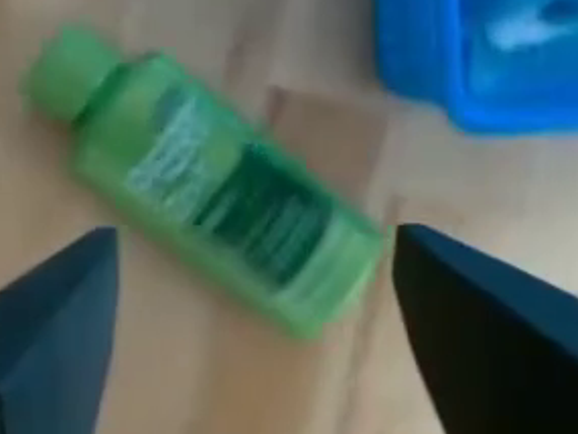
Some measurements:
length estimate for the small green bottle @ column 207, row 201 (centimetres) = 10.4
